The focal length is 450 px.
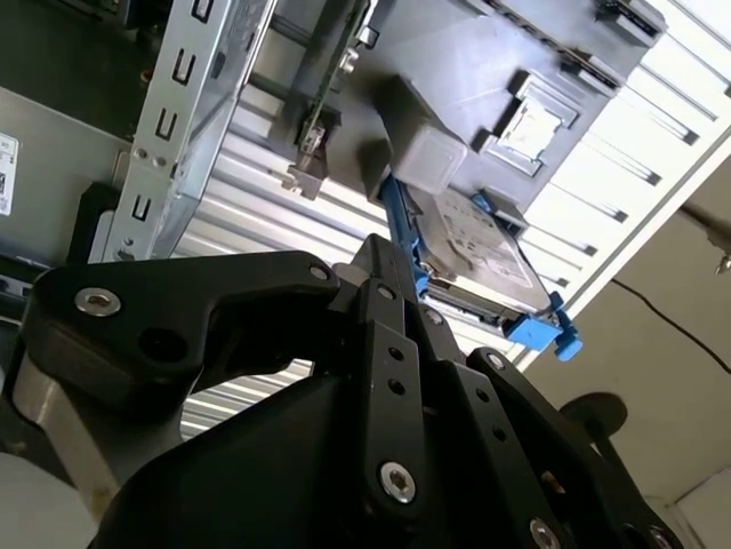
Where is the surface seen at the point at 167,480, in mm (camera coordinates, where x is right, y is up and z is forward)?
(-24, -25, 55)

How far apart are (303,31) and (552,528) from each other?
1.042 feet

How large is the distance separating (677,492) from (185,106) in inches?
120.56

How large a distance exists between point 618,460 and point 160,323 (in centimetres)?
227.7

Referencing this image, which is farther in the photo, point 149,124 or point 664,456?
point 664,456

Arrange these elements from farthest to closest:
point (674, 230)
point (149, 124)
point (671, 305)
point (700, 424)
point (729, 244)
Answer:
point (700, 424)
point (671, 305)
point (674, 230)
point (729, 244)
point (149, 124)

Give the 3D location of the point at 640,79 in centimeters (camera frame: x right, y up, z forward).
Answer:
(20.8, 14.6, 33.7)

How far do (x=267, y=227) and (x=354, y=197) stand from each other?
0.255 ft

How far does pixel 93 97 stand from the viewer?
19.7 cm

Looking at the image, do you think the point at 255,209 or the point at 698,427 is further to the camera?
the point at 698,427

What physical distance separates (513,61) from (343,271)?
0.261m

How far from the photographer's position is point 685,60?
0.332m

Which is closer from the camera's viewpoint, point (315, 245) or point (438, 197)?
point (438, 197)

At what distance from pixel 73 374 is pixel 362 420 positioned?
0.043m

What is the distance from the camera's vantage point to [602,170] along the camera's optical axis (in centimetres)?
37.6

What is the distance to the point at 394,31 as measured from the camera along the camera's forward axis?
300 millimetres

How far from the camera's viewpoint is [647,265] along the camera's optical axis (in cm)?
148.8

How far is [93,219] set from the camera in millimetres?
186

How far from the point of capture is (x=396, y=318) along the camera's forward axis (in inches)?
4.29

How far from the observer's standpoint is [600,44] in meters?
0.313

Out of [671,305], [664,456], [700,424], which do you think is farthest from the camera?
[664,456]

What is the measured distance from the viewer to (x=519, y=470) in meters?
0.075

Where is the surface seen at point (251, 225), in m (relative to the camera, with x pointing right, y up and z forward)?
(-0.095, 0.040, 0.380)
